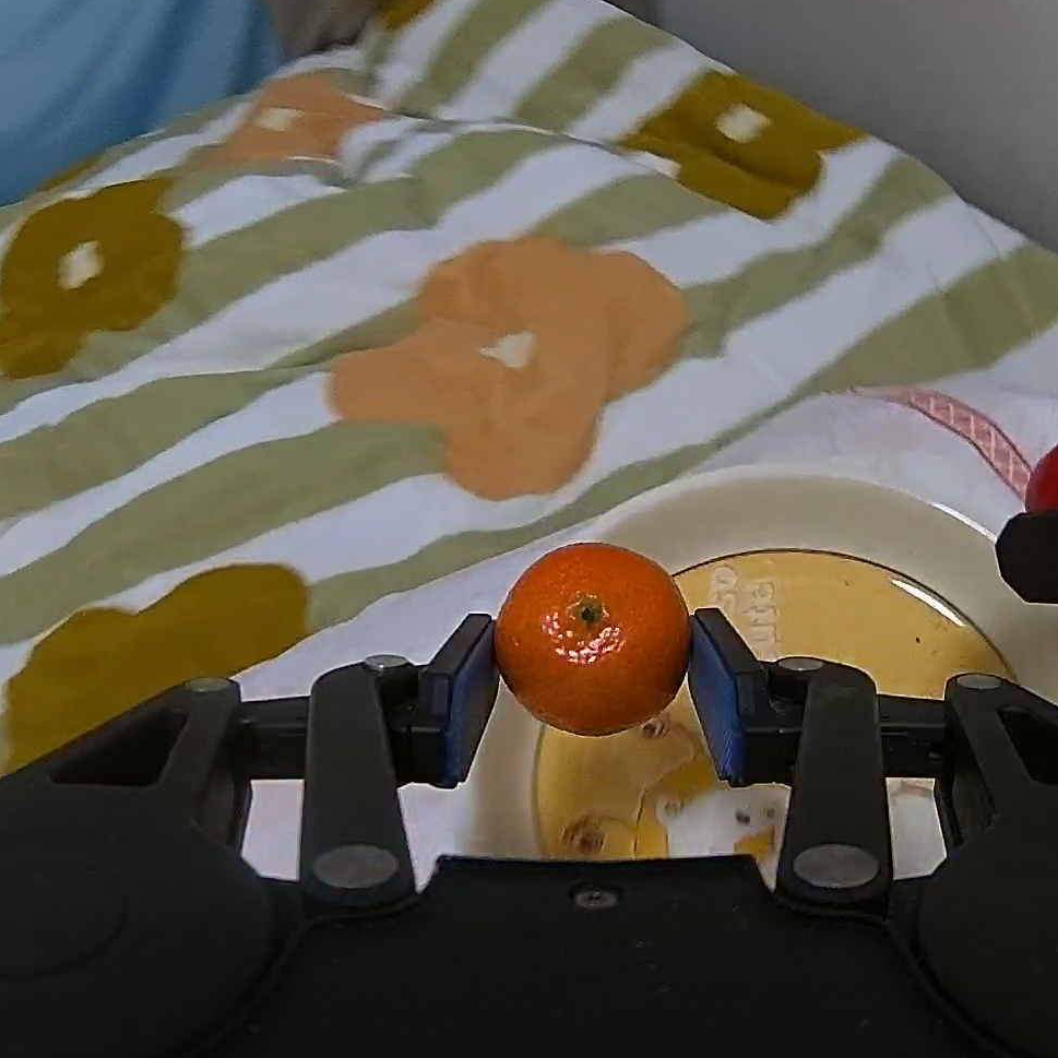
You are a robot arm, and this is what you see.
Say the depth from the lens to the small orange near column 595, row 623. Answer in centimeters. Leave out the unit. 13.8
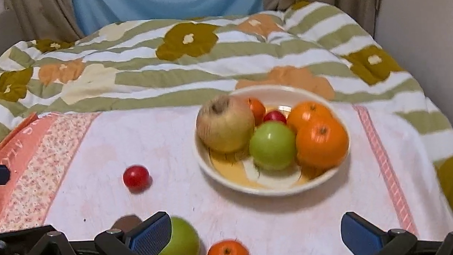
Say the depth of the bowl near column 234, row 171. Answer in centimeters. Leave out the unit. 33.8
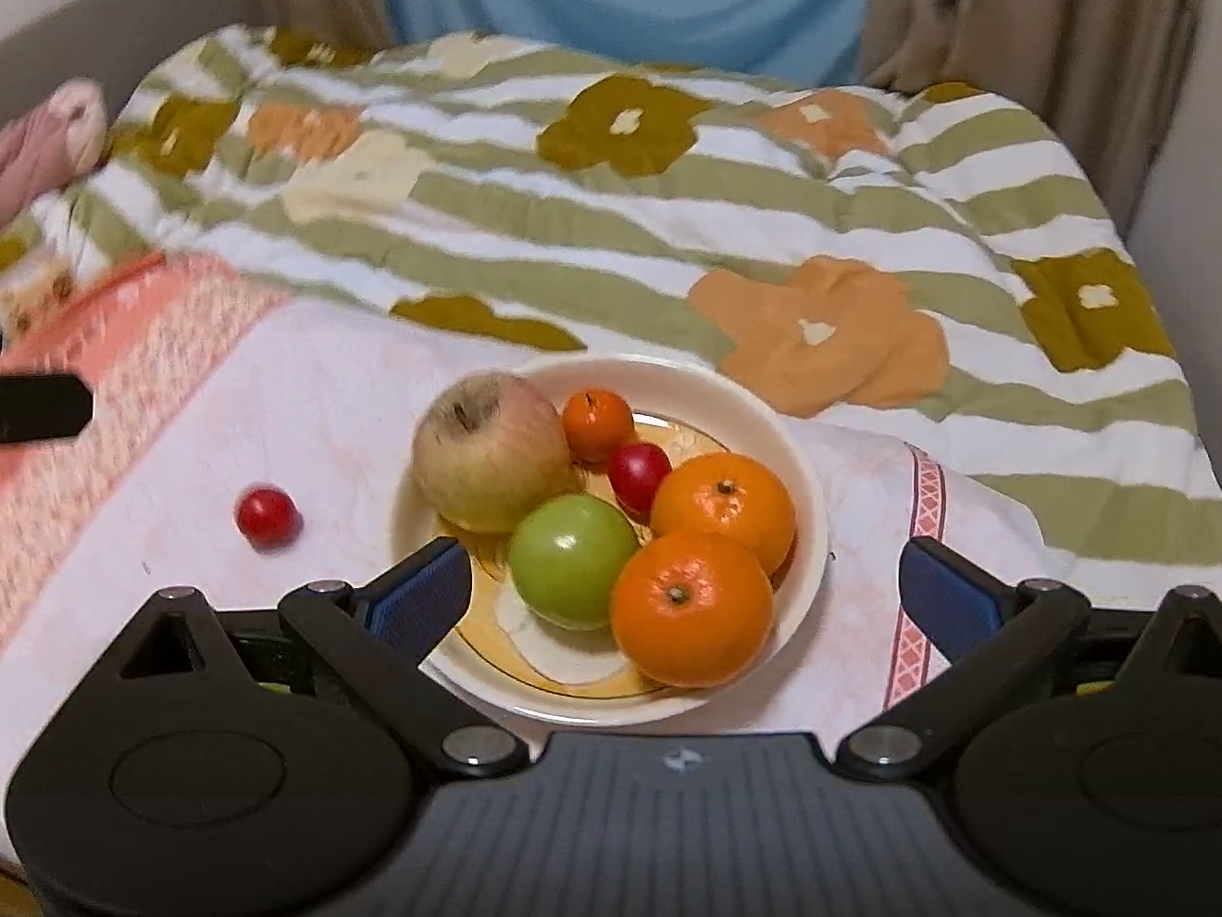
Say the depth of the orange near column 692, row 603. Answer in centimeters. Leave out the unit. 23.0
